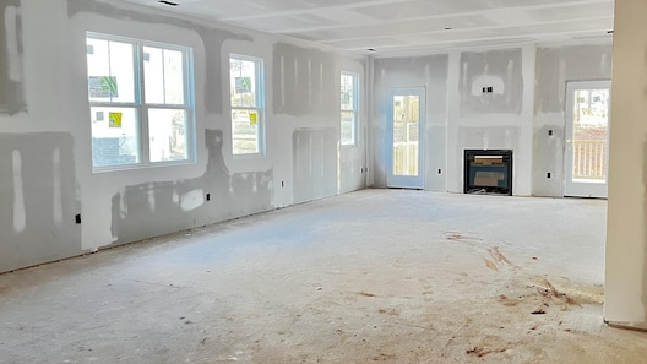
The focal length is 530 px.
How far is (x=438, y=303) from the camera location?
3808 mm

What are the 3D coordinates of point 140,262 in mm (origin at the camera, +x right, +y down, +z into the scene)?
(-1723, 761, 5120)

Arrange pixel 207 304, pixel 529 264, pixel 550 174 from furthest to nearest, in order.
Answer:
pixel 550 174 > pixel 529 264 > pixel 207 304

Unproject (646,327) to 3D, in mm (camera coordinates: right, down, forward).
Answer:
(1990, 898, 3240)

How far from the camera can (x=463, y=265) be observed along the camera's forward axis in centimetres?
479

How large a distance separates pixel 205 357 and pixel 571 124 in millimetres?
7988

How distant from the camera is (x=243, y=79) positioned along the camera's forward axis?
7.54m

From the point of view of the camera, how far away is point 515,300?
383cm

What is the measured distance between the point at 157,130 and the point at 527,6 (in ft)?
14.9

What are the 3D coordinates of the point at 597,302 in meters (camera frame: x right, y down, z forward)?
(1.96, 0.86, 3.77)

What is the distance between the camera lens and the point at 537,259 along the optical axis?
496cm

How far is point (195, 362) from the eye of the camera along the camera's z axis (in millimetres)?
2957

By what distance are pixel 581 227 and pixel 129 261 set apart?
5.17 meters

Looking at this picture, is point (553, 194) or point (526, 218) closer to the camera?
point (526, 218)

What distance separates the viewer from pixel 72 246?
539 cm

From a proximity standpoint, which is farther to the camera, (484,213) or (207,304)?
(484,213)

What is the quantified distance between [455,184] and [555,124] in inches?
81.2

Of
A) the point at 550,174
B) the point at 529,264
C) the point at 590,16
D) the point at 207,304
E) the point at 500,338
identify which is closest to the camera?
the point at 500,338

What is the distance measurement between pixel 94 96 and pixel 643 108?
16.2 feet

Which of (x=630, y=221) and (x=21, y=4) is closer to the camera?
(x=630, y=221)

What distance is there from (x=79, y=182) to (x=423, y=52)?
266 inches

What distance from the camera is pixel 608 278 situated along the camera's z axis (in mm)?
3312

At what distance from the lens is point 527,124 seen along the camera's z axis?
30.6ft
